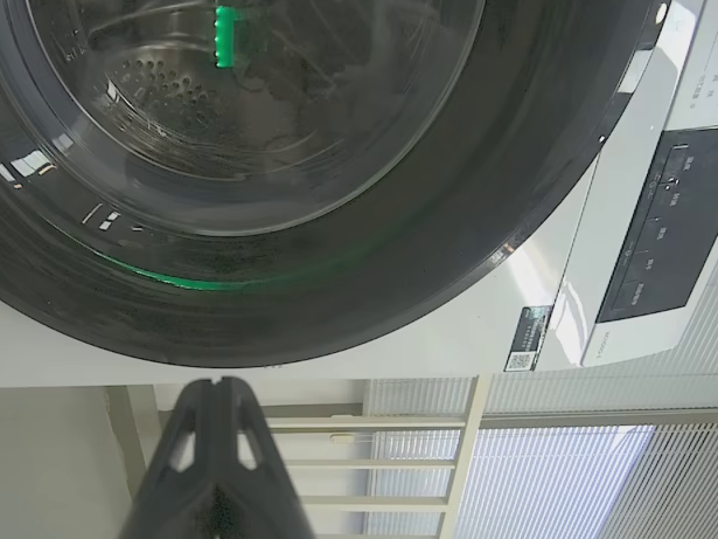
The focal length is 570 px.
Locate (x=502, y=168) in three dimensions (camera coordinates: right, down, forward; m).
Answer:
(0.090, -0.064, 0.411)

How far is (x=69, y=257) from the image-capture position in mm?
388

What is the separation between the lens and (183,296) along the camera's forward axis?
1.356 feet

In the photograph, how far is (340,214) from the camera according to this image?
42.5 centimetres

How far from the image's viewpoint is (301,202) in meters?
0.434

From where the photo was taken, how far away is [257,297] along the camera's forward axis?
42.2cm

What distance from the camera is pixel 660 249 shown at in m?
0.532

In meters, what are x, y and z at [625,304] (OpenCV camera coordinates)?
(0.222, 0.033, 0.547)

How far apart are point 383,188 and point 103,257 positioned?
0.209m

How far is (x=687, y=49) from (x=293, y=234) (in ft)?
0.964

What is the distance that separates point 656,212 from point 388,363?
9.34 inches

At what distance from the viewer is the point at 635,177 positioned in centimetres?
49.2

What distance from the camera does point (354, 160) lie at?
1.430ft

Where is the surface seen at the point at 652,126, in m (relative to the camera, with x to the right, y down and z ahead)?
(0.205, -0.100, 0.477)

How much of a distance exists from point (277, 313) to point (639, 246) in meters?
0.301

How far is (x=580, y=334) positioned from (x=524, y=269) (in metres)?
0.093

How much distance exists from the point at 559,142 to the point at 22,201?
35.8 cm

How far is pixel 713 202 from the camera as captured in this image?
52.6cm
